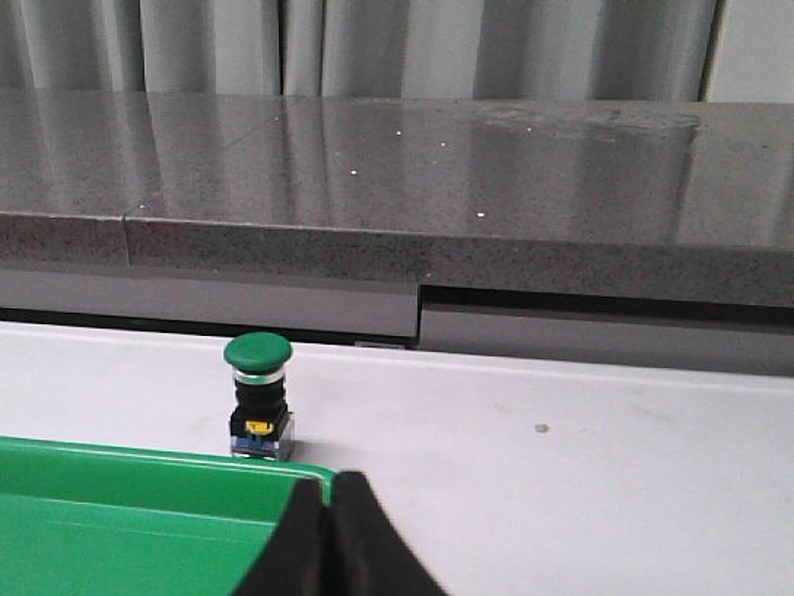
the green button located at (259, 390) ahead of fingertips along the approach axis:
26.4 centimeters
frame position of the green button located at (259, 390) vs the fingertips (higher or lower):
Higher
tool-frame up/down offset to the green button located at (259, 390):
Down 9.8 centimeters
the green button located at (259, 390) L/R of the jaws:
Left
